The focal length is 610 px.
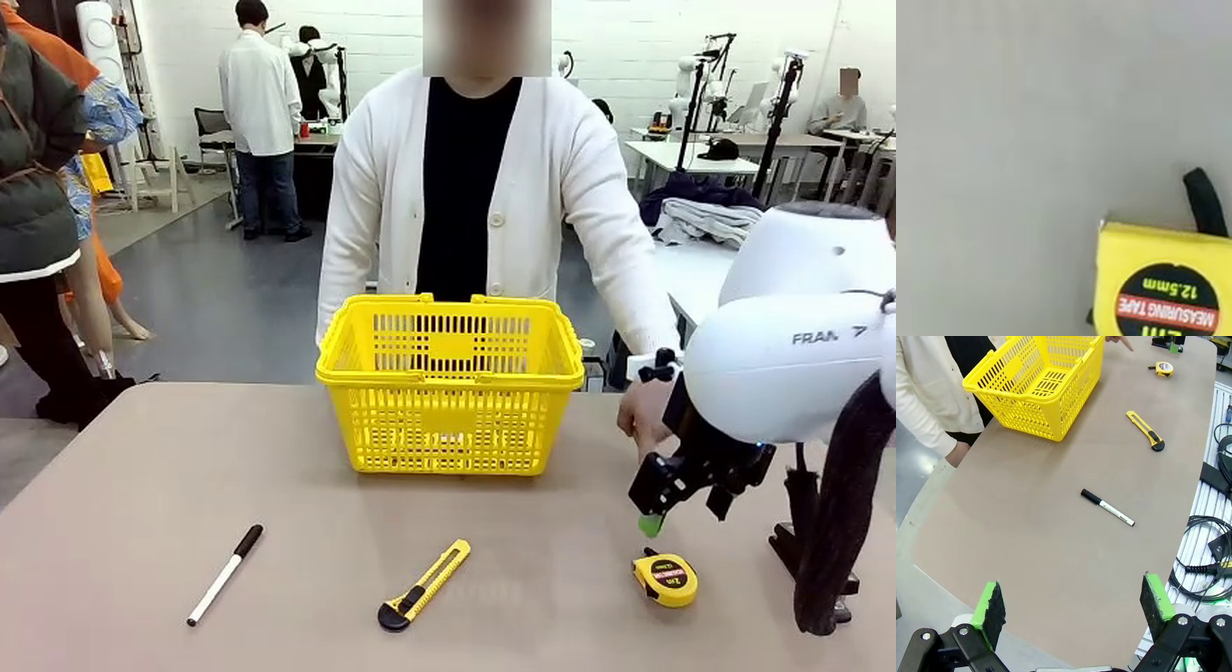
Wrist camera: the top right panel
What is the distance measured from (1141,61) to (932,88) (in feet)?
0.280

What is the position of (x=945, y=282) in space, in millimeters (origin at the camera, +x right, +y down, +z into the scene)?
(-51, 48, 258)

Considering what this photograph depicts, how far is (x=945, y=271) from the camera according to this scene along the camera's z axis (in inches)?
10.11

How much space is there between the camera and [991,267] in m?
0.253

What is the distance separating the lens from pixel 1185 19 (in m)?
0.230

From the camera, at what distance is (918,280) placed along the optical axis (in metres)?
0.260

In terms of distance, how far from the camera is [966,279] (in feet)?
0.839

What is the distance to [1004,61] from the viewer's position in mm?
243

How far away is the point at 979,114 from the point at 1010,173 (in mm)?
27

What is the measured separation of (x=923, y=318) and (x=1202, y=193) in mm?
132

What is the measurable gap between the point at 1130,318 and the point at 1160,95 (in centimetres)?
8.6

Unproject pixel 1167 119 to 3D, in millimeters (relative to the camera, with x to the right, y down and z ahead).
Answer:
(39, -19, 235)

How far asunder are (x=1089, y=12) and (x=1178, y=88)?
0.046 meters

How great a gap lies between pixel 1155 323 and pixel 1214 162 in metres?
0.066

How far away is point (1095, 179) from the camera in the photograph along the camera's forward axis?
0.242 meters

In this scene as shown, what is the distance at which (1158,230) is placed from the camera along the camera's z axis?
23.1 centimetres

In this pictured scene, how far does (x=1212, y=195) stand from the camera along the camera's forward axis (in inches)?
9.04

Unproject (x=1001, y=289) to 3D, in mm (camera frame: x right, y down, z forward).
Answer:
(-27, 51, 254)
